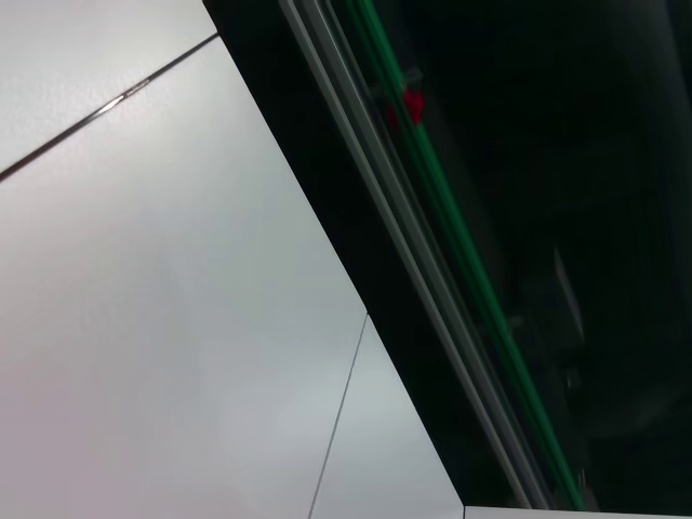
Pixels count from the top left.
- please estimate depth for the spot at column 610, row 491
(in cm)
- 352.1 cm
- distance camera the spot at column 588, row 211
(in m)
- 2.839 m
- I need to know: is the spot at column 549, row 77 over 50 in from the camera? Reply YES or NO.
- YES
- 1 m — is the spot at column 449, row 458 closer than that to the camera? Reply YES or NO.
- NO
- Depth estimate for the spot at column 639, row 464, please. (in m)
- 3.385 m
